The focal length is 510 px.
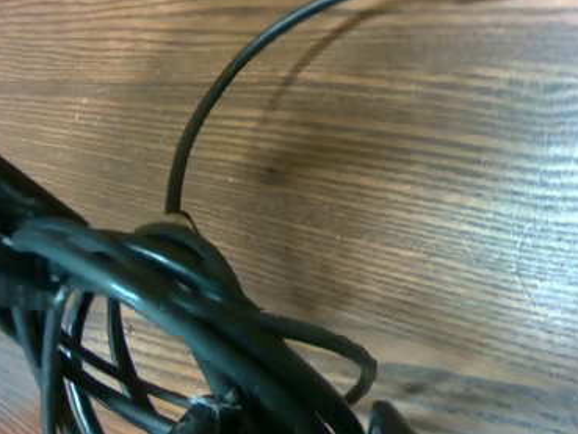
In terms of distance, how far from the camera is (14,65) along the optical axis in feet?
1.181

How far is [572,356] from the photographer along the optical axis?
0.146 metres

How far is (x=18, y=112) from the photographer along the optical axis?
0.353 metres

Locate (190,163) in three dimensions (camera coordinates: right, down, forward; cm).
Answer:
(-4.7, -2.6, 24.9)

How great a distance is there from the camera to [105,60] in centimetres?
29.7

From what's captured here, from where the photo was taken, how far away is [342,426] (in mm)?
91

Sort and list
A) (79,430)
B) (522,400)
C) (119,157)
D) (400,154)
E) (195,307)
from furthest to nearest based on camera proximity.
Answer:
(119,157) → (400,154) → (522,400) → (79,430) → (195,307)

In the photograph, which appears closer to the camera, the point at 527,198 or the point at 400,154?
the point at 527,198

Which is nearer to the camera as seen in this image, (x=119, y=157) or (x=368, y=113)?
(x=368, y=113)

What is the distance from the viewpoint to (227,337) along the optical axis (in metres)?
0.086

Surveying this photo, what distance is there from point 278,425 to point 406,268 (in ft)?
0.333

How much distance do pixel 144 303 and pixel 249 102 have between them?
0.161 meters

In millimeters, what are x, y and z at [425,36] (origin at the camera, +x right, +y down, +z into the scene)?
(49, -64, 183)

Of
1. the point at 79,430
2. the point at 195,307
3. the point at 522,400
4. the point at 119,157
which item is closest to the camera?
the point at 195,307

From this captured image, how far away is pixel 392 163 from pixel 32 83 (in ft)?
0.883

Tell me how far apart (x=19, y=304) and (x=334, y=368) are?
0.403 ft

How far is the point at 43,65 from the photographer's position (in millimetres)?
337

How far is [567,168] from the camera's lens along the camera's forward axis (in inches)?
5.98

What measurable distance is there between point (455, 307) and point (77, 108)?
9.80 inches

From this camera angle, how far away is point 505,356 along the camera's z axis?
0.157 metres

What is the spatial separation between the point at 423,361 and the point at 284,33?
0.478 ft

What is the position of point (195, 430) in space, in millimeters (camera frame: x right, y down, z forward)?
(-14, 33, 77)

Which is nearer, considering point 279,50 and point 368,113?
point 368,113
